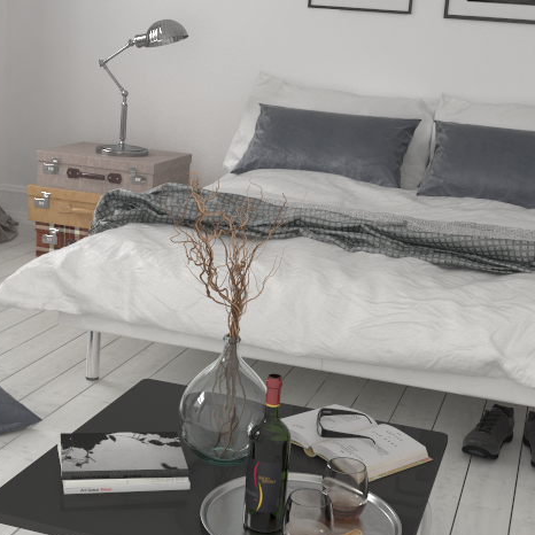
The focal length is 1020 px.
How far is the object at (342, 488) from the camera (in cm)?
203.2
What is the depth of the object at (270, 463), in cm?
195.4
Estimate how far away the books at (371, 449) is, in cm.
238.2
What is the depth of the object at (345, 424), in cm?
237.4
